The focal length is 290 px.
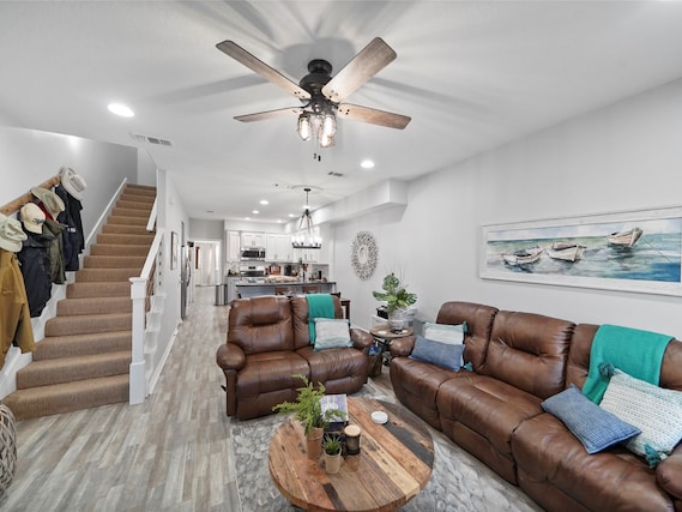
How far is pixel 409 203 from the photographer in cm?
458

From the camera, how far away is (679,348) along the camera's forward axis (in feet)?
5.48

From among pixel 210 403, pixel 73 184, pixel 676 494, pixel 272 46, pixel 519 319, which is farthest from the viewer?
pixel 73 184

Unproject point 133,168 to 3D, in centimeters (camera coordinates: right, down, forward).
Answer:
(-476, -202, 693)

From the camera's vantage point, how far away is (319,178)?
4532 millimetres

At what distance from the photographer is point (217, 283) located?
9725 mm

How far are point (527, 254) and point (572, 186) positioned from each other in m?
0.73

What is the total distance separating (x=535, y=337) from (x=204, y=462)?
2793 millimetres

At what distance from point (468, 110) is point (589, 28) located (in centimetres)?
95

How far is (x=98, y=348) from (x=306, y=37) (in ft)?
12.6

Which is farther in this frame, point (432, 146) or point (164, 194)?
point (164, 194)

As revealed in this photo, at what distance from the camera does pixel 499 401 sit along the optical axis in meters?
2.07

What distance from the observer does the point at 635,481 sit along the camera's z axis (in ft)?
4.28

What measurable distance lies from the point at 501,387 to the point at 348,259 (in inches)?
176

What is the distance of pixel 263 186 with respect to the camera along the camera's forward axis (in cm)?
511

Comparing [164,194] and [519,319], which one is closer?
[519,319]

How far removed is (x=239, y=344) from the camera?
123 inches

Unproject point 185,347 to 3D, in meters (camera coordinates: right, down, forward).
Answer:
(-2.55, 1.50, 4.91)

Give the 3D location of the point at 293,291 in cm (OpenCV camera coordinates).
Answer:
(-104, 80, 647)

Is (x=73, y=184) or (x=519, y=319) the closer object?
(x=519, y=319)

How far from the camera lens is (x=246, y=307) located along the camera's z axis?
10.8 ft

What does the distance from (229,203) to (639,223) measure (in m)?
6.73

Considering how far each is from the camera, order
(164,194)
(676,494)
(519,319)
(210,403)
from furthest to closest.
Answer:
(164,194), (210,403), (519,319), (676,494)
